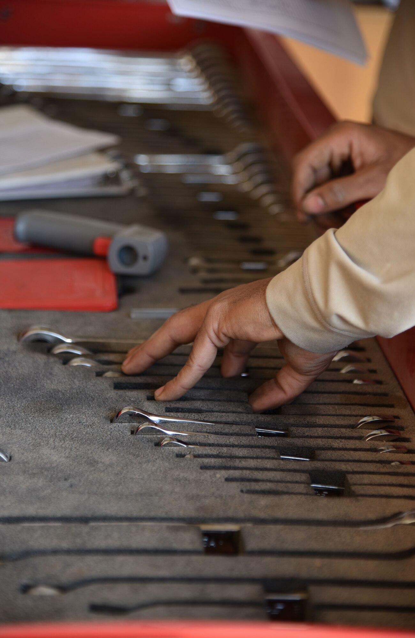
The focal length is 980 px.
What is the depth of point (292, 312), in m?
0.794
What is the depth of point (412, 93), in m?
1.274
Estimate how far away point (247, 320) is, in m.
0.818
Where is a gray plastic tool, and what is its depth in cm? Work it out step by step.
Pixel: (85, 234)
Opposite edges: (15, 220), (166, 254)
Apparent size = √((166 - 15)² + (254 - 220)²) = 155 px
True size ≈ 17.0 cm
Distance = focal length · true size / apparent size = 980 · 17.0 / 155 = 107.5 cm
